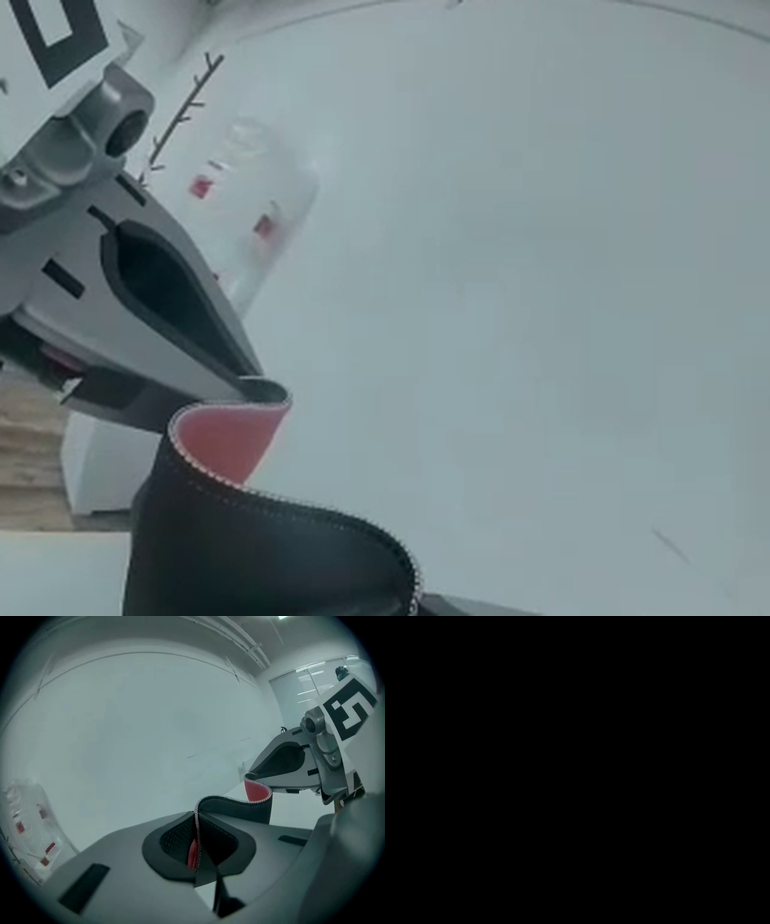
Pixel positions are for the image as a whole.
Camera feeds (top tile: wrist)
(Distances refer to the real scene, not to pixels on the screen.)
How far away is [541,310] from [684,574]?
0.447 meters

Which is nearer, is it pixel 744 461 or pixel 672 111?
pixel 744 461

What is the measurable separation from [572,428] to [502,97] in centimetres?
74.1

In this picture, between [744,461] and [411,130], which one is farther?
[411,130]

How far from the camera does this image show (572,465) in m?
0.437

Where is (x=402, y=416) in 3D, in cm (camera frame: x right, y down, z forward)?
(2.9, 19.2, 63.0)

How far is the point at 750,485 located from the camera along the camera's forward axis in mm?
293

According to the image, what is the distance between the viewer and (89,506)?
2.928 feet

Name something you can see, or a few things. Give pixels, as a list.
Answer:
- black underside (246,545)

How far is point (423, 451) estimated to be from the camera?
0.579m

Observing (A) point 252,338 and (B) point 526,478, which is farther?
(A) point 252,338

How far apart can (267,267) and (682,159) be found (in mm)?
1000

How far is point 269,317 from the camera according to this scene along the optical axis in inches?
38.29

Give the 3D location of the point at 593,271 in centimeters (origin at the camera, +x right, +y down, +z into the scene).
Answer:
(32.7, -7.1, 53.7)

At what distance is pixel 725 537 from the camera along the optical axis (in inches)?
11.06

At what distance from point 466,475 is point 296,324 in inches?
22.01

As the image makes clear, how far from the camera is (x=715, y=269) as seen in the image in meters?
0.430

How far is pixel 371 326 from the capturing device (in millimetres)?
752
